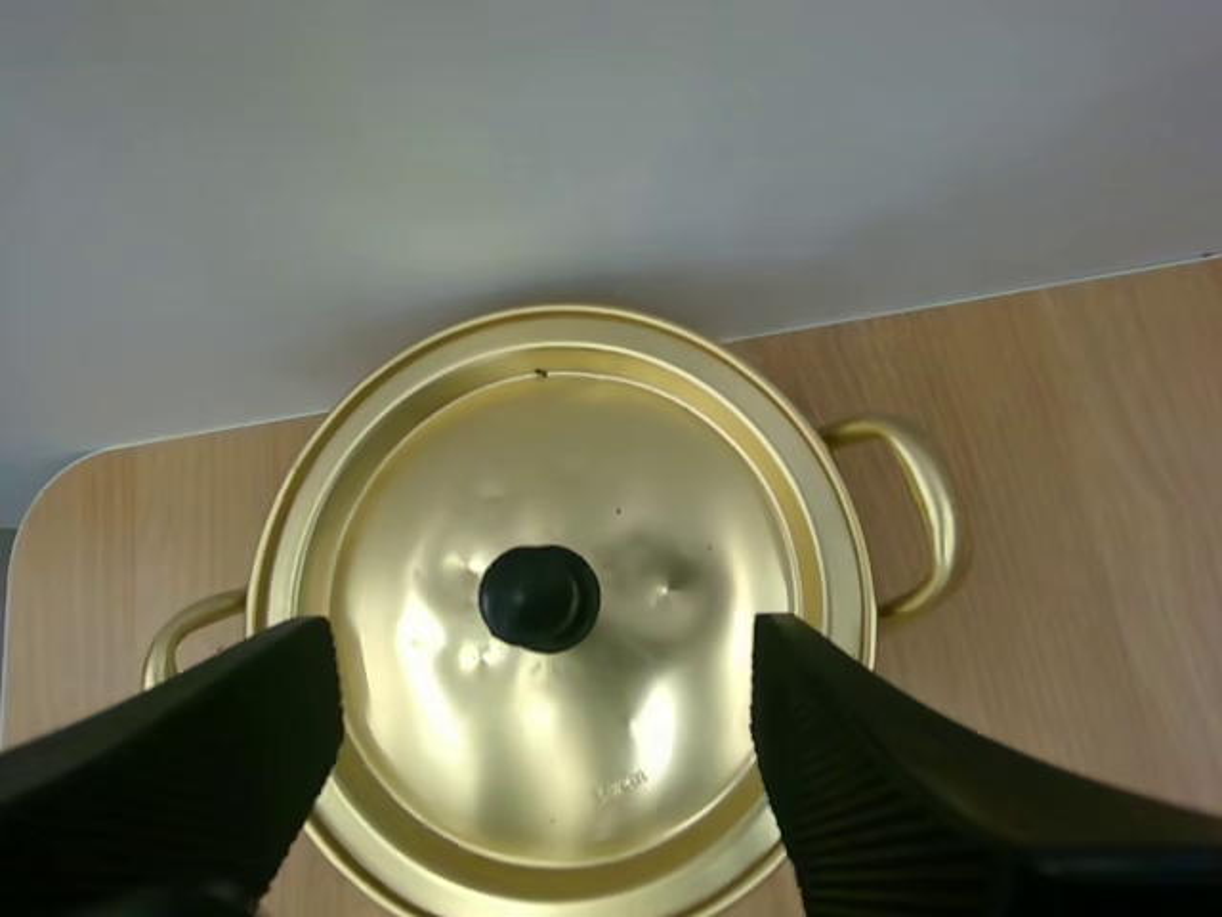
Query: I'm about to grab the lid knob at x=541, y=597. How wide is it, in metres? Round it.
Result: The lid knob at x=541, y=597: about 0.03 metres.
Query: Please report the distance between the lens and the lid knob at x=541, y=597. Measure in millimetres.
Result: I'd say 177 millimetres.
